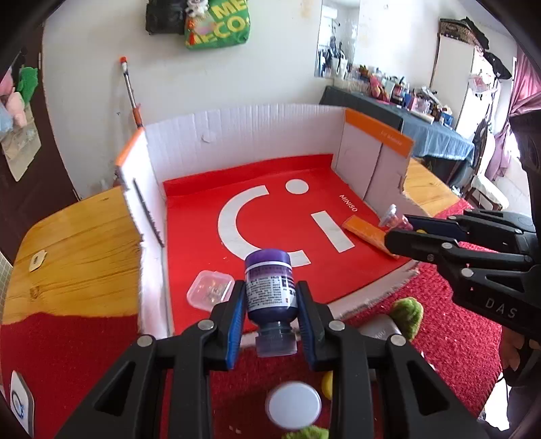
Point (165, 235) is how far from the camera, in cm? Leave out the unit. 21.3
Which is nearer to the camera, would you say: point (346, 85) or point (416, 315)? point (416, 315)
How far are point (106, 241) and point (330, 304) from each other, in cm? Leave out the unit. 27.4
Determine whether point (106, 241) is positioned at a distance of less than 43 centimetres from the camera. yes
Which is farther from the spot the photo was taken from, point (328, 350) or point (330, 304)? point (330, 304)
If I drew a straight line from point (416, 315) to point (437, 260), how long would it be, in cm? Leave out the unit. 7.3
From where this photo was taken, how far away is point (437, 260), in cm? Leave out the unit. 9.5
